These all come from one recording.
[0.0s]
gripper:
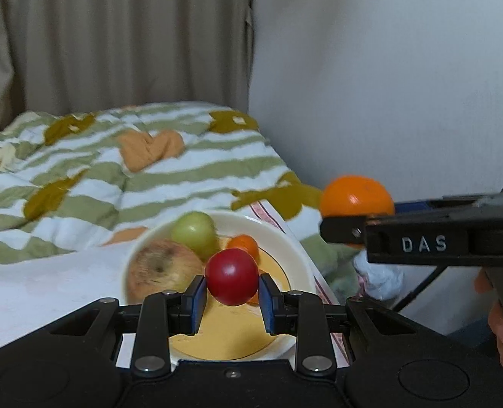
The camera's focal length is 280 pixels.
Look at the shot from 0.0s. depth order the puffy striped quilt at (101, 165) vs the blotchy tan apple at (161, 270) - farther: The puffy striped quilt.
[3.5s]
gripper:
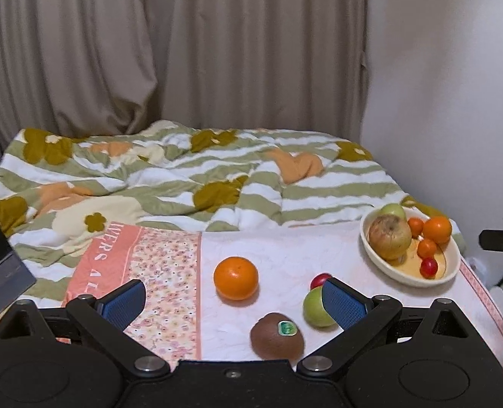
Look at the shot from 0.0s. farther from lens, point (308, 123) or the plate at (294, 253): Point (308, 123).
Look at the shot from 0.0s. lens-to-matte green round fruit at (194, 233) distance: 30.2 cm.
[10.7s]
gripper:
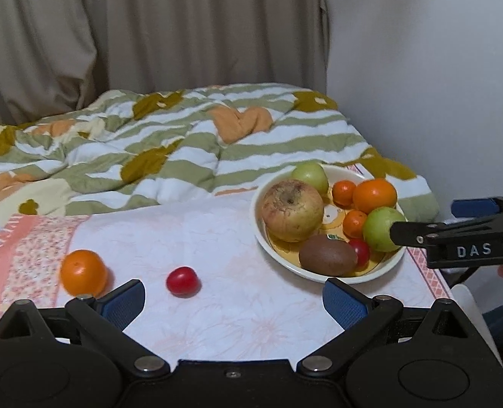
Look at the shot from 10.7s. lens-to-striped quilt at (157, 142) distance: 87.3 cm.
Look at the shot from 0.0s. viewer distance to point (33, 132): 84.0 cm.
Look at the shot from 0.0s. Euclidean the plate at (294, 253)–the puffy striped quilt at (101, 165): 60.4 cm.
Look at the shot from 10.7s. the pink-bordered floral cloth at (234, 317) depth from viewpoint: 27.6 cm.
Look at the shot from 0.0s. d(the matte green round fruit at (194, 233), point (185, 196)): 41.8 cm.
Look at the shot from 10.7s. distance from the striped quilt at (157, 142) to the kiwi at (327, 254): 74.9 cm.
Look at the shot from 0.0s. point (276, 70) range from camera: 107.1 cm.
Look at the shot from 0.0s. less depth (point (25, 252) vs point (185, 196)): Point (25, 252).
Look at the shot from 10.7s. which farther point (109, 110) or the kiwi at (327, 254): Point (109, 110).
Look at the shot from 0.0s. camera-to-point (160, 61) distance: 117.4 cm.
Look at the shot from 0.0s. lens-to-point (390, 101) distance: 65.0 cm.
